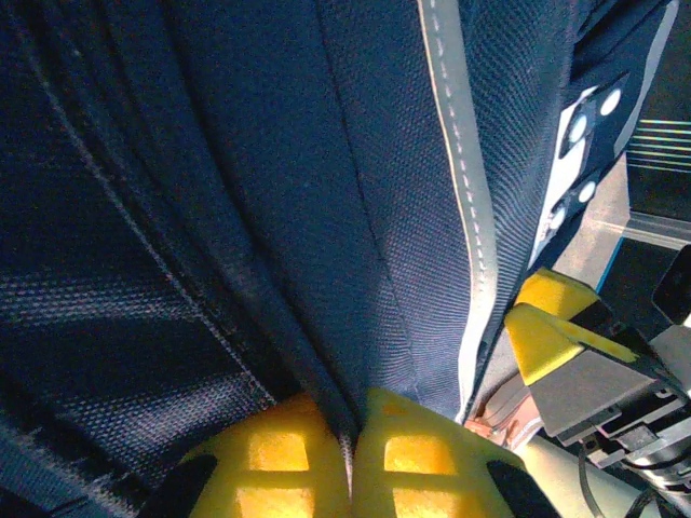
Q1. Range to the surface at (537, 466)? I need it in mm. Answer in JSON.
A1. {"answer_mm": 572}

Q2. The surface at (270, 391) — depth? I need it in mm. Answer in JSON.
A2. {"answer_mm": 88}

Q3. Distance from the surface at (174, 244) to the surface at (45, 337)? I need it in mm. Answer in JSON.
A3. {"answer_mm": 23}

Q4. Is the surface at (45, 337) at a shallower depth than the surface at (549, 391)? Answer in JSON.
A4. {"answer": true}

